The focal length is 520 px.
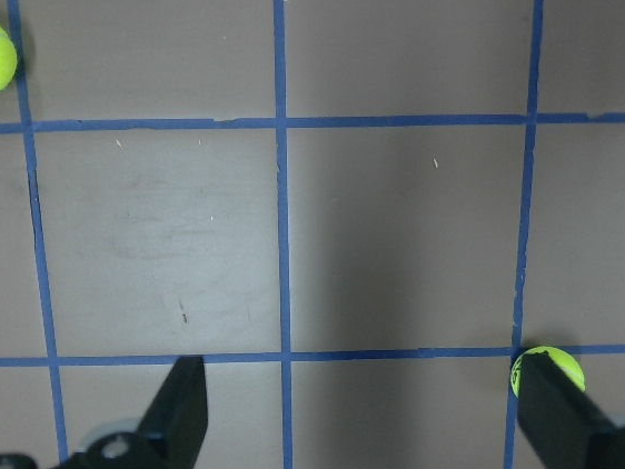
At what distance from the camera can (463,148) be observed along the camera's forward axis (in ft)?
1.659

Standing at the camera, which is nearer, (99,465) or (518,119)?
(99,465)

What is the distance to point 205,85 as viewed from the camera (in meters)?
0.495

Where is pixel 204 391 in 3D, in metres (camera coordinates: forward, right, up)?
(0.139, -0.029, -0.043)

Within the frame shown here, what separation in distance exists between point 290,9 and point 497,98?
0.216 m

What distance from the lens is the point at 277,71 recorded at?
495mm

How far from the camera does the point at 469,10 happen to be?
49.3 cm

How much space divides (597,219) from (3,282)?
596 mm

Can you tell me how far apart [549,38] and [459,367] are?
0.337 metres

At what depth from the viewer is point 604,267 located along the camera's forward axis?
1.706 ft

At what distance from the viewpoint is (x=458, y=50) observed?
49.6 centimetres

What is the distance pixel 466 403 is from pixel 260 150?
1.100ft

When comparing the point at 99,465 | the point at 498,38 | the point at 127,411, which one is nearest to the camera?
the point at 99,465

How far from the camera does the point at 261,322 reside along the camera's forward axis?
20.56 inches

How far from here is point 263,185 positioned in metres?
0.507

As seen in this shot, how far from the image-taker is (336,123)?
0.501 meters

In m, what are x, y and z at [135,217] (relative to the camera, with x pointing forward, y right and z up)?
(0.509, -0.174, 0.017)

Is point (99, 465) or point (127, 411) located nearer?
point (99, 465)

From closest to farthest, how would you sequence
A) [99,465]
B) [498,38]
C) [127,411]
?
1. [99,465]
2. [498,38]
3. [127,411]

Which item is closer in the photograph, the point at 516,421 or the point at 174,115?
the point at 174,115

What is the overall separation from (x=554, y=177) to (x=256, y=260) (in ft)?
1.008

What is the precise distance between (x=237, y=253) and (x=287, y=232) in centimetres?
5.4

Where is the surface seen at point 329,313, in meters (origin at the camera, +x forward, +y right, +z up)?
(0.522, 0.018, -0.081)
